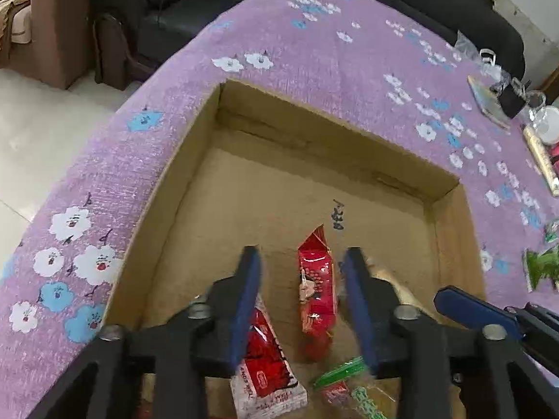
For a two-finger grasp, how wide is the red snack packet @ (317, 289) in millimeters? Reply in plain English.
About 18 mm, judging by the image.
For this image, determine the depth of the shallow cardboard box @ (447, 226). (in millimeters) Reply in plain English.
Estimated at 215 mm.
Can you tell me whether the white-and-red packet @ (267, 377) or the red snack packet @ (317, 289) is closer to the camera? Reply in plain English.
The white-and-red packet, it seems.
